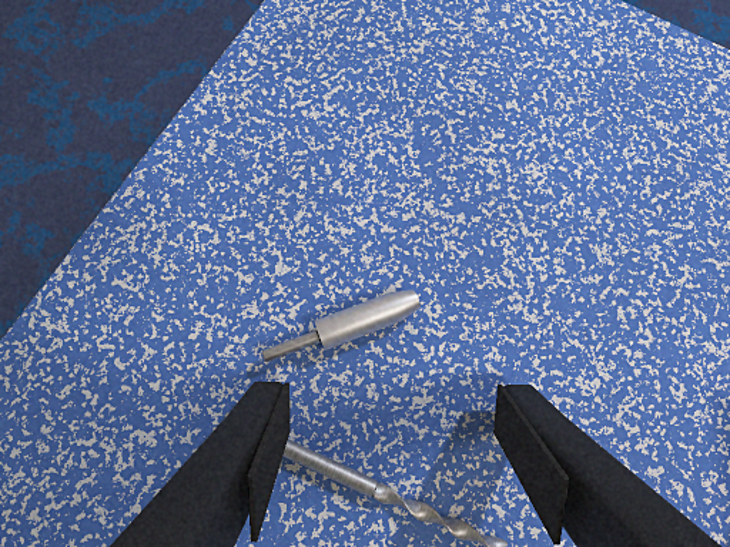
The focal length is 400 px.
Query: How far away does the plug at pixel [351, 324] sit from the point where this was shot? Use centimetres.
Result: The camera is 12.0 cm from the plug at pixel [351, 324].
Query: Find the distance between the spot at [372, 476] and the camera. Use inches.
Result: Around 4.7 in.
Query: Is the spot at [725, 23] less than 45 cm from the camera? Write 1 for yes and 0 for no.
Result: 0
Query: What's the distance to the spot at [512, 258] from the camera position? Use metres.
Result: About 0.137 m from the camera.
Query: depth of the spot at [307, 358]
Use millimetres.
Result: Approximately 127 mm.
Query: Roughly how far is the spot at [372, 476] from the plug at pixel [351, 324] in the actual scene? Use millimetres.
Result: The distance is about 46 mm.
